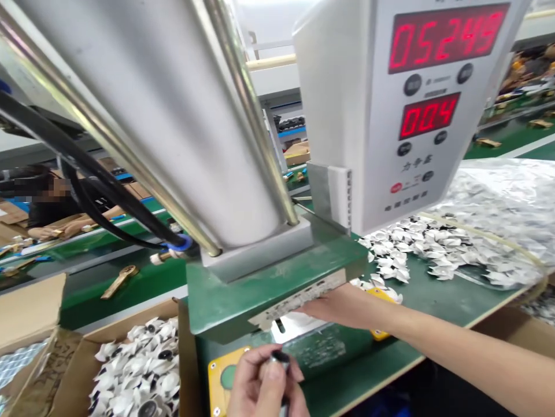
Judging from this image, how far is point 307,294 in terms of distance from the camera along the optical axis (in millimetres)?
121

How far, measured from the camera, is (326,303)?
0.20m

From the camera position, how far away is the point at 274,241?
119mm

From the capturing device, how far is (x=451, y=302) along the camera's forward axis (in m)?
0.33

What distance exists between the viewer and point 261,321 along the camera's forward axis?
0.11m

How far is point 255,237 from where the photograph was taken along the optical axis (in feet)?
0.39

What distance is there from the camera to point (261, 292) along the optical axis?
110 millimetres

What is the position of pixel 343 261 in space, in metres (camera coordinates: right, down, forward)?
(0.042, 0.045, 0.121)

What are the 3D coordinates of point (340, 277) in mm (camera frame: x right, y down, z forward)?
(42, 62, 128)

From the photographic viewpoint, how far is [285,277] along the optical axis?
11.7 centimetres

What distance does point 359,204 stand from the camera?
12.0cm
